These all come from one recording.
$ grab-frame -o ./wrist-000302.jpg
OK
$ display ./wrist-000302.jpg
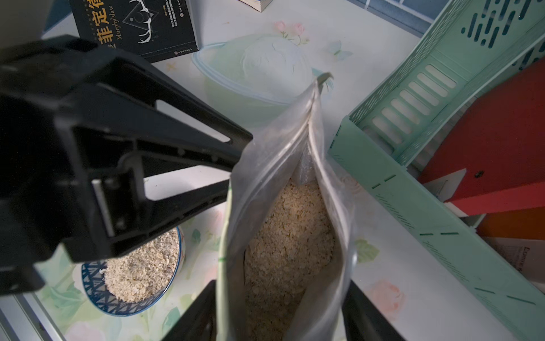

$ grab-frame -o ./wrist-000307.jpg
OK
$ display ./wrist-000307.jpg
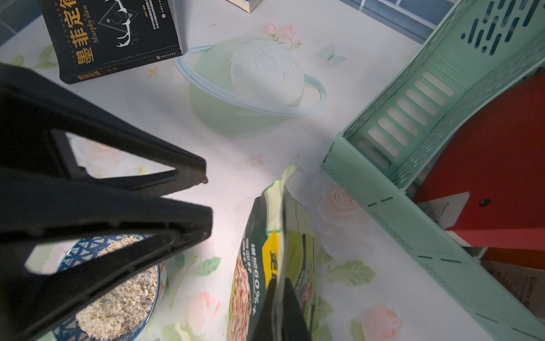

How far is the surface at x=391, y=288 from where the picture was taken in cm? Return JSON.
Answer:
{"answer_cm": 25.1}
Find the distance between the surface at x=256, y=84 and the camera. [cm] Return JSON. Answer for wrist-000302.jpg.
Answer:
{"answer_cm": 36.0}
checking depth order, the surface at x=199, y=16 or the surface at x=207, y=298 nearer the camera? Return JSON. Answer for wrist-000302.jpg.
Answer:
{"answer": "surface at x=207, y=298"}
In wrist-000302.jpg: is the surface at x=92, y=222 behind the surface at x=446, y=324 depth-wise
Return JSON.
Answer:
{"answer": false}
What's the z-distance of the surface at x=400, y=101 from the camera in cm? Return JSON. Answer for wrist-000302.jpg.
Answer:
{"answer_cm": 33.9}
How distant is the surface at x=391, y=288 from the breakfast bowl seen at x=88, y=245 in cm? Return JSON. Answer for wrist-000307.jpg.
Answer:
{"answer_cm": 37.8}
